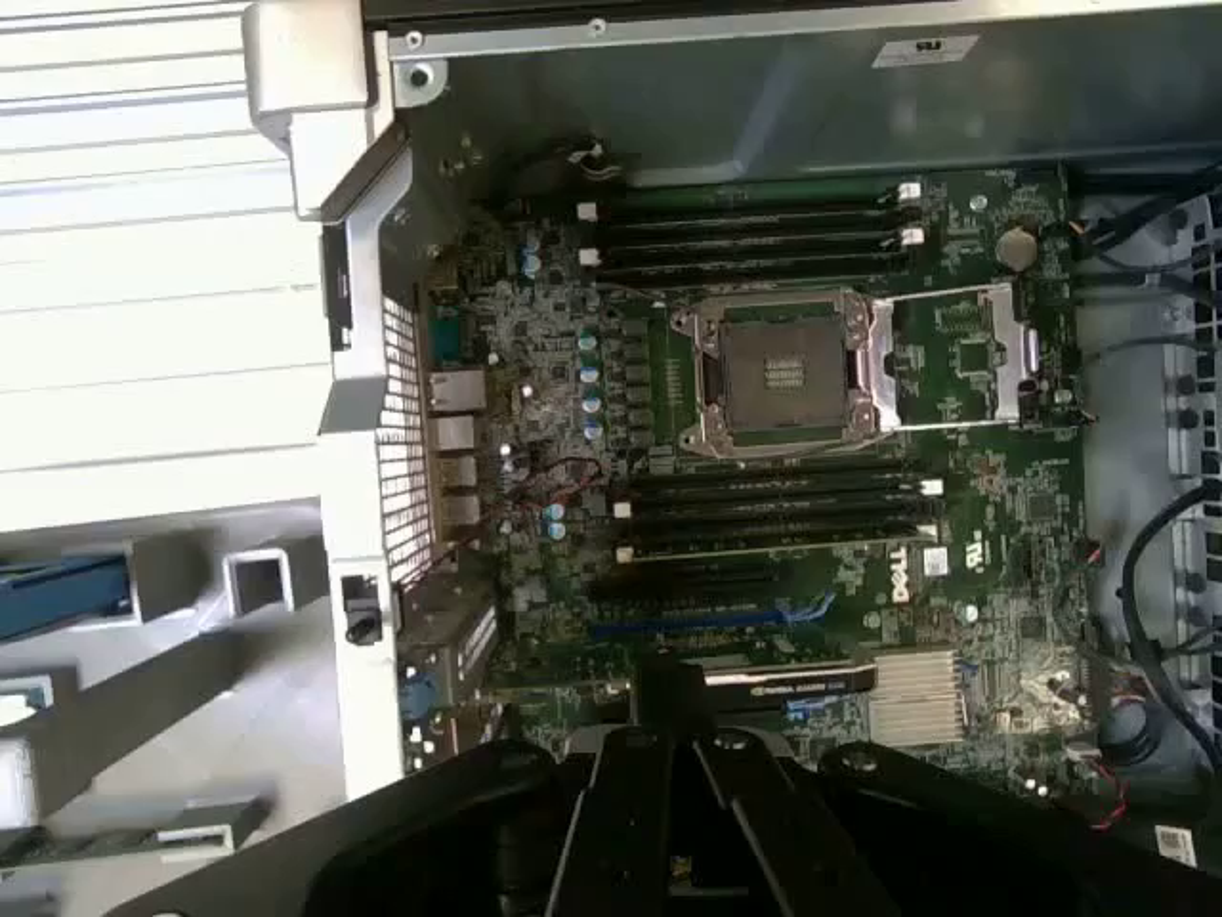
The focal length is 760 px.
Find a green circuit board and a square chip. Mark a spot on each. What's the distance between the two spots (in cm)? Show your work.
Green circuit board: pixel (592, 371), depth ~ 34.6 cm
Square chip: pixel (783, 371), depth ~ 35.4 cm
Offset across the image ~ 8.9 cm
Depth offset = 35.4 - 34.6 = 0.8 cm
Straight-line distance = sqrt(offset across the image**2 + depth offset**2) = sqrt(8.9**2 + 0.8**2) = 8.9 cm
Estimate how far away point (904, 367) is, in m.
0.357
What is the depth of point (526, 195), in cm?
34.3
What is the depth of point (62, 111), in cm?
37.0
